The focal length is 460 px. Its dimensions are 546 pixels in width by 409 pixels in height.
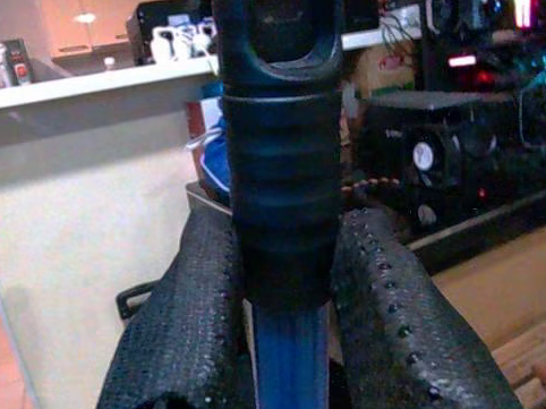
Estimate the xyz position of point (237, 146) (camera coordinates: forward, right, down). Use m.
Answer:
(0.087, -0.007, -0.011)

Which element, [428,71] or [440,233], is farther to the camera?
[428,71]

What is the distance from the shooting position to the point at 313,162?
0.08 m

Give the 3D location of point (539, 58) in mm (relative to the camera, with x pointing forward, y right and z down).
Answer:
(968, 564, -310)

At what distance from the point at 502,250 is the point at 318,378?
2.533ft

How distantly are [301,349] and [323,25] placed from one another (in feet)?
0.23

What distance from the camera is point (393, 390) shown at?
0.207ft

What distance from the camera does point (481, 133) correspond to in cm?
94.1

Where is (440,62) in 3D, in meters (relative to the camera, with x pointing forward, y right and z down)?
(1.113, 0.407, -0.346)

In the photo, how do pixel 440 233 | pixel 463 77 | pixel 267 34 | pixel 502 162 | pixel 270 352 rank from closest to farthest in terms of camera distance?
pixel 267 34, pixel 270 352, pixel 440 233, pixel 502 162, pixel 463 77

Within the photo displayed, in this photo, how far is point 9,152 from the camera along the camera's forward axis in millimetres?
1057

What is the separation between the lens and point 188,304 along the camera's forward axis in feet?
0.22

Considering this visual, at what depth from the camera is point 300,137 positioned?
81 mm

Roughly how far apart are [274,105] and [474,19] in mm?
1148

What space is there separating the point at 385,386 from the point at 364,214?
3.9 centimetres

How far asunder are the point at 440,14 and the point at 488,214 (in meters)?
0.59

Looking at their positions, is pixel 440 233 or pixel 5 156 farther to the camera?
pixel 5 156

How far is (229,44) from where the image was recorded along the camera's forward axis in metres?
0.08

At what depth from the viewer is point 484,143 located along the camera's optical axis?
95.1 cm

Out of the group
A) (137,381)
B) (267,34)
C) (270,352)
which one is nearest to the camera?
(137,381)

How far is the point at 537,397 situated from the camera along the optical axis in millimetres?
641

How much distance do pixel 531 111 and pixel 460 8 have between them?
32.6cm

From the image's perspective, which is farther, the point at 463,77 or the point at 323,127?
the point at 463,77
